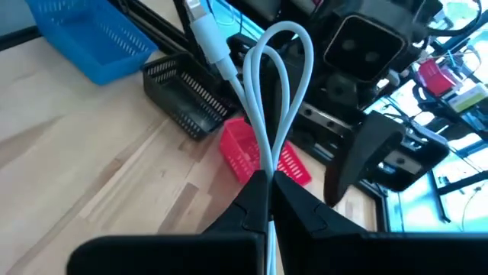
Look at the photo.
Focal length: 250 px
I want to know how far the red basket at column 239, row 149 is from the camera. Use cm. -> ~39.4 centimeters.
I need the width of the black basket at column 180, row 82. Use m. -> ~0.156 meters.
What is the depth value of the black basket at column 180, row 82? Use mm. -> ~476 millimeters.
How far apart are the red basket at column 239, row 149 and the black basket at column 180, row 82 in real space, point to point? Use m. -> ~0.190 meters.
